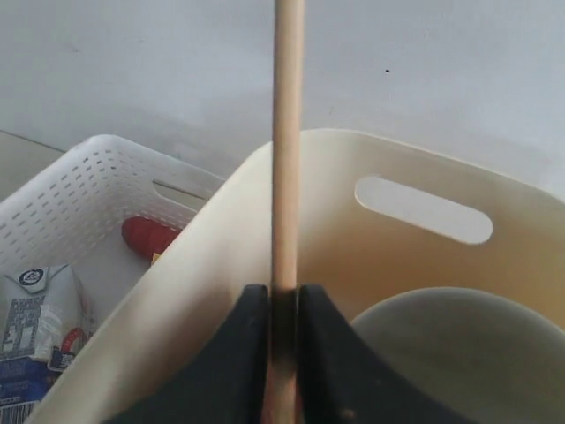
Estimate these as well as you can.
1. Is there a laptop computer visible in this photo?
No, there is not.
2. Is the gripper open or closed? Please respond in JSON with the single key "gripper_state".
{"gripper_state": "closed"}
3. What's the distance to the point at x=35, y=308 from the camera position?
about 265 mm
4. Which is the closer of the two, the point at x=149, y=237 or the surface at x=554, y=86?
the surface at x=554, y=86
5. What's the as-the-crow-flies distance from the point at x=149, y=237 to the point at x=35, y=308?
about 93 mm
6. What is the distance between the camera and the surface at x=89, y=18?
about 311 mm
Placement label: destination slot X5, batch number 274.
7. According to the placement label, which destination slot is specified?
Slot X5
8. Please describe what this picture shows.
A slender wooden rod is held upright by a dark gripper above a cream-coloured bin containing a rounded pale object, with a white perforated basket holding a red item and a printed package to the left.
